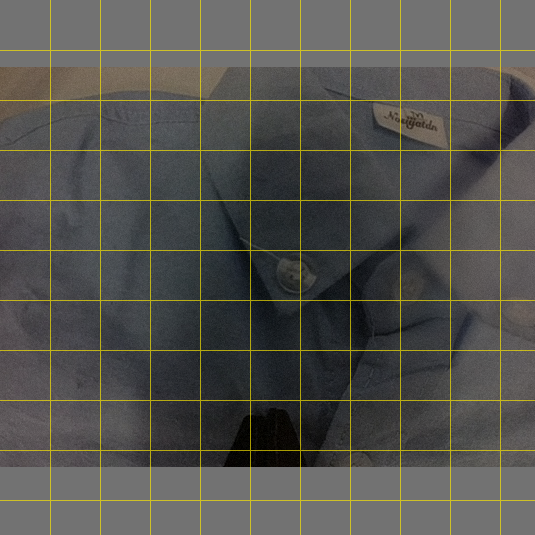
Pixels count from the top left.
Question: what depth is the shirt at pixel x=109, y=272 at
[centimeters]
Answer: about 10.5 cm

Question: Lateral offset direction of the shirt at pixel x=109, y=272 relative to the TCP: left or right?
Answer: left

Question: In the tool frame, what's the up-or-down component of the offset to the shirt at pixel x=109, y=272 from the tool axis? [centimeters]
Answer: 3.9 cm up

